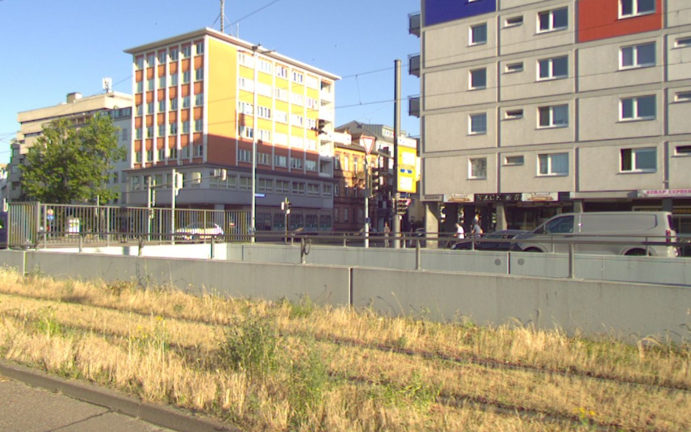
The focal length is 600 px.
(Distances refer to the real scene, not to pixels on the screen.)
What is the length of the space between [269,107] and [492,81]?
1602 inches

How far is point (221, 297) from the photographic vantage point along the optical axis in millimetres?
10118

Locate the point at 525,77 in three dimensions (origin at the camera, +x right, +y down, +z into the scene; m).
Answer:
(10.76, -8.17, 37.43)

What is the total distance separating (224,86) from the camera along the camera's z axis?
220ft

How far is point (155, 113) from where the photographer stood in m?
68.9

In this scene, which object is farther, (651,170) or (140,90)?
(140,90)

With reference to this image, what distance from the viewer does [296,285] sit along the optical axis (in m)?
9.45

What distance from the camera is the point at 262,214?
72885 mm

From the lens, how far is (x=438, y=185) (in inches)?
1586

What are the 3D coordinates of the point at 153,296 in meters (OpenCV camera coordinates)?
(-3.49, 1.41, 10.56)

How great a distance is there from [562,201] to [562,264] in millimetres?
25108

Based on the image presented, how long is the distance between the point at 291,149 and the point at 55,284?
66976mm

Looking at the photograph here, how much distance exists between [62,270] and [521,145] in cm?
3041

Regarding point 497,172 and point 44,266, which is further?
point 497,172

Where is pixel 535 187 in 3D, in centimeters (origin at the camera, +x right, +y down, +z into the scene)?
(1113, -167, 3704)

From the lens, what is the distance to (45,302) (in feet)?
32.5

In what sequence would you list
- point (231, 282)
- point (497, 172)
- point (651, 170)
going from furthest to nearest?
1. point (497, 172)
2. point (651, 170)
3. point (231, 282)

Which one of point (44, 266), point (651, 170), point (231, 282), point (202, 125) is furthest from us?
point (202, 125)

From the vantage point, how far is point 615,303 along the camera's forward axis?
23.5ft

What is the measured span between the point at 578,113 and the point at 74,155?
61.7m

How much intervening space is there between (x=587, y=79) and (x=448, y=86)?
27.2ft

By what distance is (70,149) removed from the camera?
72414 millimetres

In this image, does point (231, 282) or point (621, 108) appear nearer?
point (231, 282)
